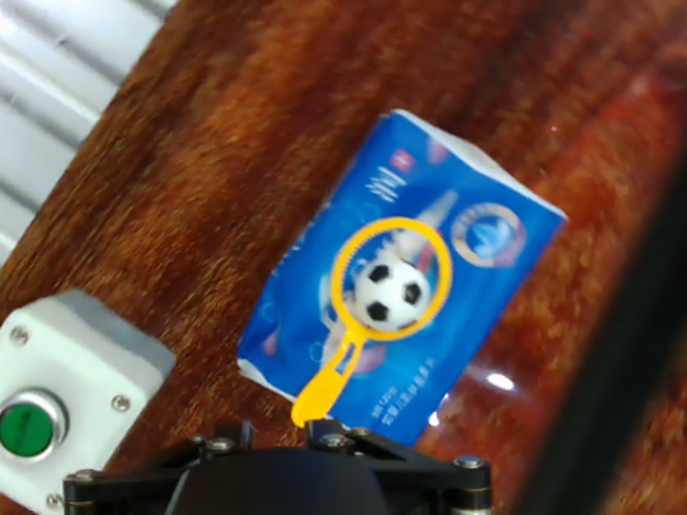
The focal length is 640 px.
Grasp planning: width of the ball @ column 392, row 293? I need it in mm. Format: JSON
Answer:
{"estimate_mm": 34}
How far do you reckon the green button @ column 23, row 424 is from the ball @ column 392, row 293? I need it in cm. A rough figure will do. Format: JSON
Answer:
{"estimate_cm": 17}
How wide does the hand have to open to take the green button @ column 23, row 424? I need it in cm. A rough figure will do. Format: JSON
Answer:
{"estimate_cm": 2}
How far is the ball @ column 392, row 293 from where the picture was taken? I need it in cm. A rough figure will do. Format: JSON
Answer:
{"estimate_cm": 29}
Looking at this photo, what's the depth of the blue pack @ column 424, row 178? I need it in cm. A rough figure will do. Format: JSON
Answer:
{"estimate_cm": 30}
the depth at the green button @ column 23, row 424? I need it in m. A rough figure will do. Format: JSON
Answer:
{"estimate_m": 0.27}
